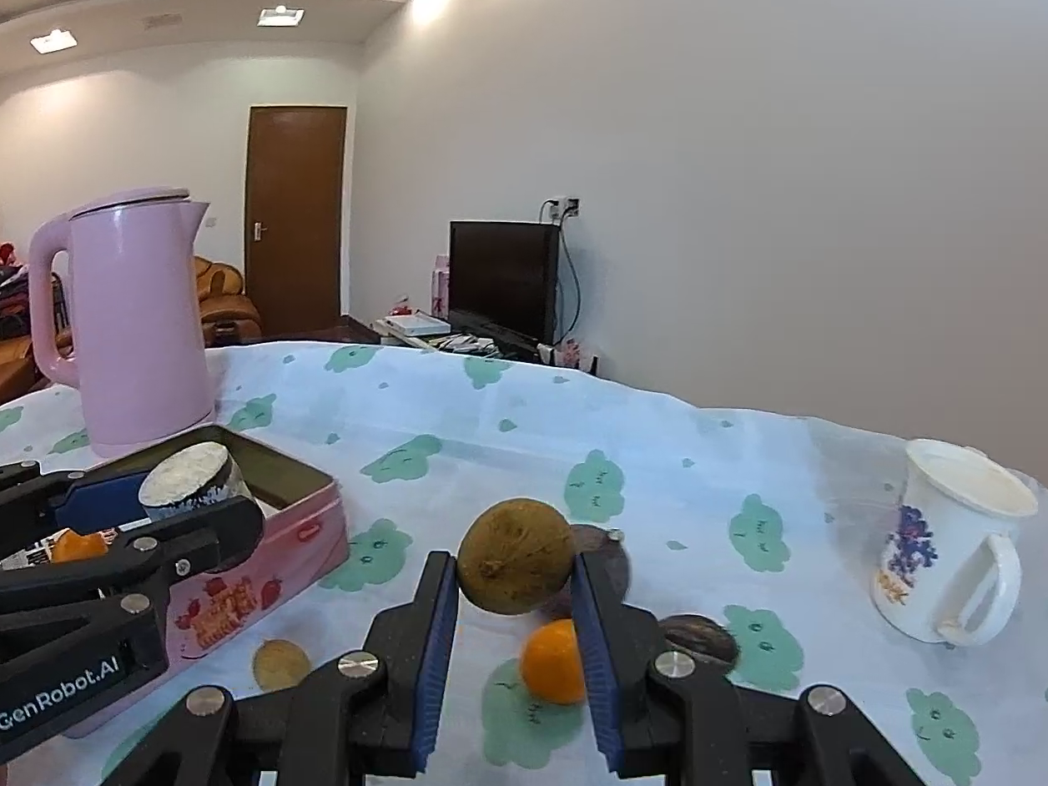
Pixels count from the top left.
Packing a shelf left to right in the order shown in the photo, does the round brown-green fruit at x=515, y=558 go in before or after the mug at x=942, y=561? Before
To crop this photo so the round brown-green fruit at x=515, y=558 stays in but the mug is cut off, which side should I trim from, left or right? Right
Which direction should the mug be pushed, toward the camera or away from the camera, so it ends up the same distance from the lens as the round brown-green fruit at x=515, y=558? Toward the camera
